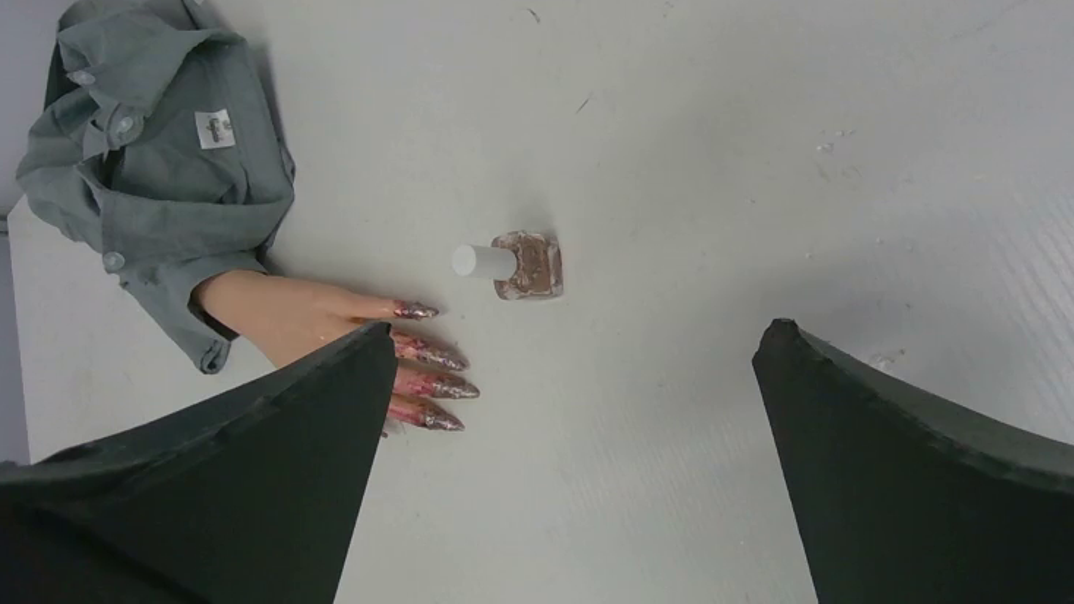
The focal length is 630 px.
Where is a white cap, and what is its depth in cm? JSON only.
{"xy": [480, 261], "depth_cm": 30.0}
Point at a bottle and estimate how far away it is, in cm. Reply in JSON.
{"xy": [520, 263], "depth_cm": 32.4}
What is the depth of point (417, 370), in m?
0.379
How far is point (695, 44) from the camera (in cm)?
31.6
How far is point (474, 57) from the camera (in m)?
0.395
